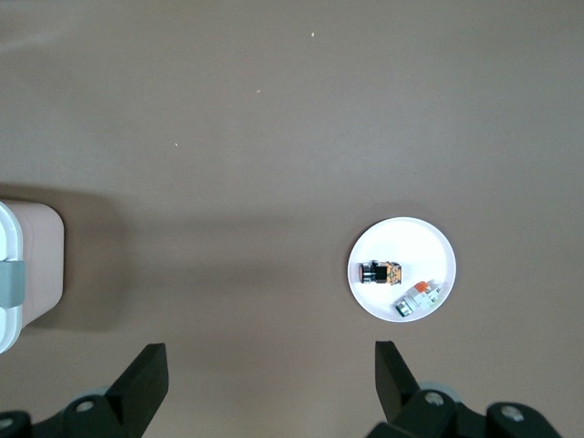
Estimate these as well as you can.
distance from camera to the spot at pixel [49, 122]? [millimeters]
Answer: About 611 mm.
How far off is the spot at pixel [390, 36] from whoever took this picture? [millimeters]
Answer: About 577 mm.
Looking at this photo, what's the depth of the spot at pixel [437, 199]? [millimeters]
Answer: About 604 mm.
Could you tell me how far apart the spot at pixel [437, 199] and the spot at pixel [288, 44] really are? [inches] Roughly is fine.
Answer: About 14 in.
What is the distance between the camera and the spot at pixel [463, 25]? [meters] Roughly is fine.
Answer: About 0.57 m.
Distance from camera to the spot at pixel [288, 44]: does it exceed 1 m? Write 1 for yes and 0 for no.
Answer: 0
